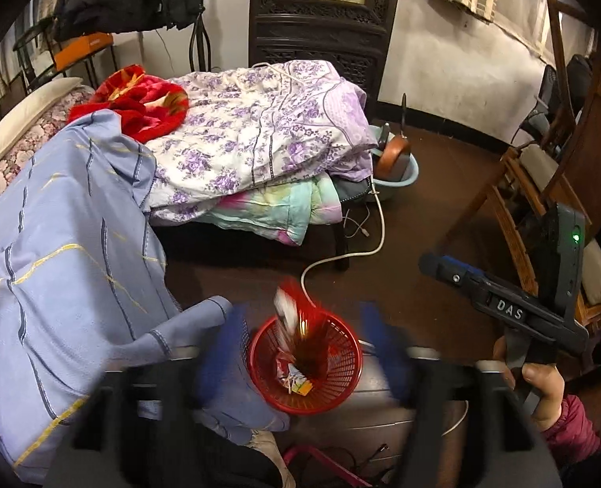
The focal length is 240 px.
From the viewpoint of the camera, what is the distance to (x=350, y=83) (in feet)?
1.298

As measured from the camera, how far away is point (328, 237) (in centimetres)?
77.9

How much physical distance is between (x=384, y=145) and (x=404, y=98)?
7.76 inches

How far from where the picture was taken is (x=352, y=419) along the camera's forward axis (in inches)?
19.19

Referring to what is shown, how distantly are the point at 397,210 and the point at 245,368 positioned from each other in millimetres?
766

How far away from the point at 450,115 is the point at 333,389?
64.30 inches

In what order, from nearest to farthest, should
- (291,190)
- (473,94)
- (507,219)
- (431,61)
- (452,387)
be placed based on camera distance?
1. (452,387)
2. (291,190)
3. (507,219)
4. (431,61)
5. (473,94)

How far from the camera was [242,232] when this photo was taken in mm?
767

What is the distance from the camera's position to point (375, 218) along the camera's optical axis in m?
0.840

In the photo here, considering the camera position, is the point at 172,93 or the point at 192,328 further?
the point at 172,93

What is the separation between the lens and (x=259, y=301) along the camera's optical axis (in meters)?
0.648

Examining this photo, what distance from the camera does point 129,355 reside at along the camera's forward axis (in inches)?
4.68

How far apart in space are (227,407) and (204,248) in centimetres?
58.8

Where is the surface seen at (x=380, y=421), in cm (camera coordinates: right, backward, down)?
(20.7, -48.1, 46.1)

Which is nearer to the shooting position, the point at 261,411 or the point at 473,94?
the point at 261,411

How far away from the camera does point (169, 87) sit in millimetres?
629

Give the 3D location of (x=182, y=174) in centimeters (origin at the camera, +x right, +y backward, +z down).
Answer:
(-23.3, -42.5, -13.7)

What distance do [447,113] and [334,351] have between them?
1.539m

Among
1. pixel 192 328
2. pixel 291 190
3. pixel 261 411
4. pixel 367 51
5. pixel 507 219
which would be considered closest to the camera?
pixel 192 328

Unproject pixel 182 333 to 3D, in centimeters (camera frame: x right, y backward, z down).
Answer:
(-11.1, -20.0, 8.5)

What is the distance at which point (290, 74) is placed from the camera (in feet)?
2.162

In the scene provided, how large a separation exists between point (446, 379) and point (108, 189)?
0.507 m

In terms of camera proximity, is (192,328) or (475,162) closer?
(192,328)
